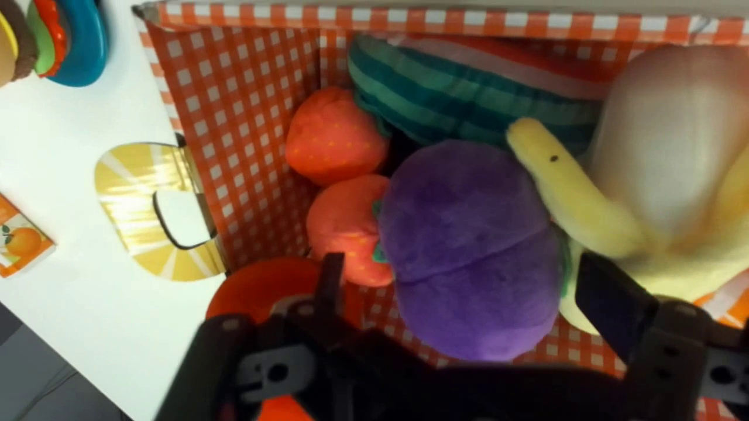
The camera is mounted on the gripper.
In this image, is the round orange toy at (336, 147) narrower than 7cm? Yes
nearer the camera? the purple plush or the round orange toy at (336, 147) The purple plush
